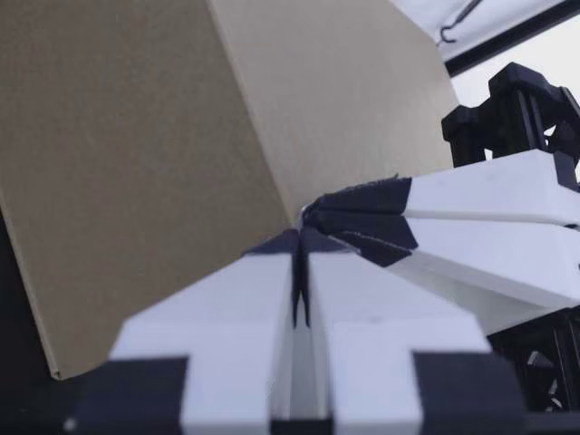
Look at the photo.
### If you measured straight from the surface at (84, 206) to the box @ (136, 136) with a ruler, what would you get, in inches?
1.4 in

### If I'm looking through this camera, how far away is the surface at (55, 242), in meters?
0.217 m

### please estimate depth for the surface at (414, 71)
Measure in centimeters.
40.7 cm

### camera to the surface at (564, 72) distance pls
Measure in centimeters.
69.0 cm

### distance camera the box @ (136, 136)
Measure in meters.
0.196 m

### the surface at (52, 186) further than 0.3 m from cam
nope

